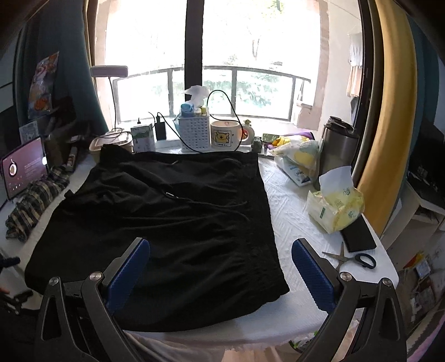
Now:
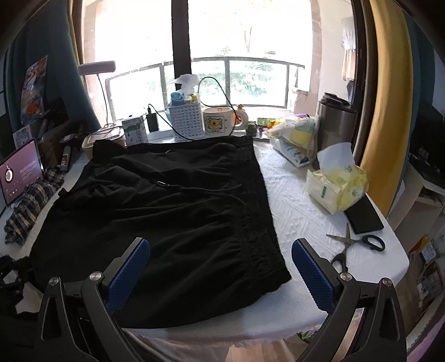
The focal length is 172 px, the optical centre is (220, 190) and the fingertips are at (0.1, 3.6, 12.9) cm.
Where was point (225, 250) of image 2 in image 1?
[230, 264]
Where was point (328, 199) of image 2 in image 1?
[326, 220]
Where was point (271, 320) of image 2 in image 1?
[269, 327]
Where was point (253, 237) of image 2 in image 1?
[256, 252]
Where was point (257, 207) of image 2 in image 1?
[260, 223]
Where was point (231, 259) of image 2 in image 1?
[235, 272]
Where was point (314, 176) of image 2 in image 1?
[314, 197]
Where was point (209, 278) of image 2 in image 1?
[214, 289]
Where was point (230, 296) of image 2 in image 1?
[233, 305]
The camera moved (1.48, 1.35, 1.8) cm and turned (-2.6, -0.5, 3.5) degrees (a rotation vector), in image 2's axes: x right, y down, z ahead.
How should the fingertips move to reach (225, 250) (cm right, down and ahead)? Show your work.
Same point in image 1: (230, 264)
Lens distortion: too large to triangulate
Estimated depth ≈ 19.5 cm
Right of the camera ≈ 0.6 cm
Down from the camera ≈ 7.1 cm
From the fingertips = (right, down, depth) - fingertips = (0.6, 7.1, 19.5) - (0.1, 3.6, 12.9) = (0.5, 3.5, 6.6) cm
Is that point where the fingertips would close? no
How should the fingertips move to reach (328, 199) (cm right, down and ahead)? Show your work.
Same point in image 1: (326, 220)
Lens distortion: too large to triangulate
Estimated depth ≈ 23.2 cm
Right of the camera ≈ 17.1 cm
Down from the camera ≈ 1.4 cm
From the fingertips = (right, down, depth) - fingertips = (17.1, 1.4, 23.2) - (0.1, 3.6, 12.9) = (17.0, -2.2, 10.3) cm
Is that point where the fingertips would close? no
